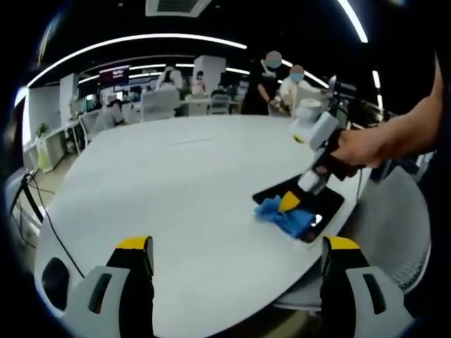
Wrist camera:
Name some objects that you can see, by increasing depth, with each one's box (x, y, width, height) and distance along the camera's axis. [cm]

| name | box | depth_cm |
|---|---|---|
| blue cloth | [254, 196, 62, 42] | 23.4 |
| white office chair | [141, 89, 39, 32] | 169.9 |
| white office chair | [208, 94, 23, 21] | 314.6 |

